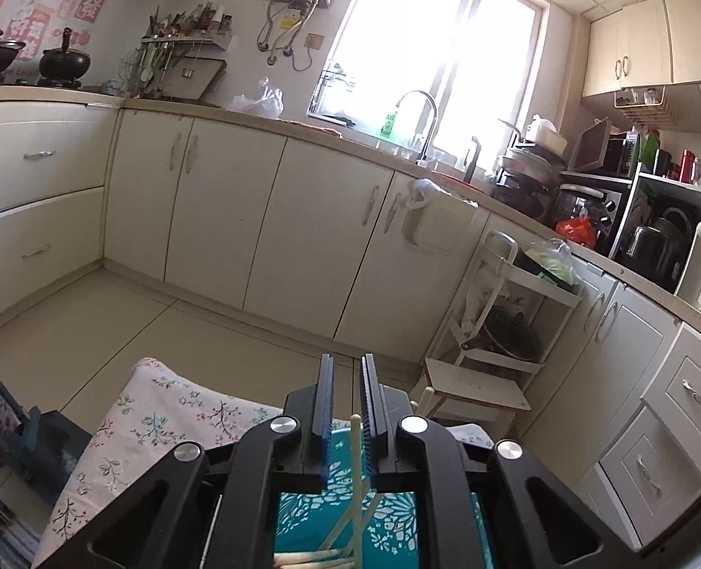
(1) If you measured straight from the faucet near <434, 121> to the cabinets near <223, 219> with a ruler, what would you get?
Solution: 1045 mm
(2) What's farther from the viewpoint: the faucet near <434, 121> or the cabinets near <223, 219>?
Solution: The faucet
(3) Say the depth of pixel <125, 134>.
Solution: 913 mm
